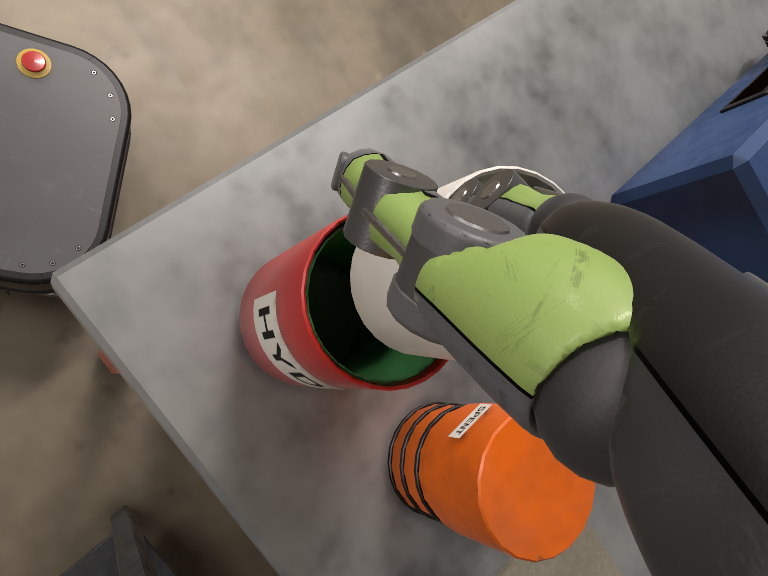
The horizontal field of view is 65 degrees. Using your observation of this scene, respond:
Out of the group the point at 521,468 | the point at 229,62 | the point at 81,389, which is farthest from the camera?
the point at 229,62

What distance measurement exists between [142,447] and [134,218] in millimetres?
447

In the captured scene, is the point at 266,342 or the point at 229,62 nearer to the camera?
the point at 266,342

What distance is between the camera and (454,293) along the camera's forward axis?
0.104 meters

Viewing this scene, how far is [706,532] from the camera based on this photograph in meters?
0.062

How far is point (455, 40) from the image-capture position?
19.58 inches

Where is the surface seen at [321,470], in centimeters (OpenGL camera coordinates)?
(-4.2, -12.1, -40.2)

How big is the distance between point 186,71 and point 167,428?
110.7 cm

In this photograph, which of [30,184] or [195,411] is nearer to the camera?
[195,411]

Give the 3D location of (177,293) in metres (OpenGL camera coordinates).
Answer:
(-0.128, -0.003, -0.376)

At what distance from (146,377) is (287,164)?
0.551 ft

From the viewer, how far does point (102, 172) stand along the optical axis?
96.1 centimetres

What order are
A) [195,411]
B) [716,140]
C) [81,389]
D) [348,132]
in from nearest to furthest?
1. [195,411]
2. [348,132]
3. [716,140]
4. [81,389]

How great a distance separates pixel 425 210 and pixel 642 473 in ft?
0.197

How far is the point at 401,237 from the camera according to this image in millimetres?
127

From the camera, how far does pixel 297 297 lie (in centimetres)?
28.0

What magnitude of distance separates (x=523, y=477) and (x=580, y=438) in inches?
10.55

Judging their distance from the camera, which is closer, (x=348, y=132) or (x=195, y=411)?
(x=195, y=411)

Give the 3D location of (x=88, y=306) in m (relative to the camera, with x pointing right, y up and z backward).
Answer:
(-0.172, -0.011, -0.353)

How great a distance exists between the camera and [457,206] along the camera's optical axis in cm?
11.9

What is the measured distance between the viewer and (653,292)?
88mm

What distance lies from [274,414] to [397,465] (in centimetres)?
9.1

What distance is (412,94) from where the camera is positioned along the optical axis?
47.2 cm
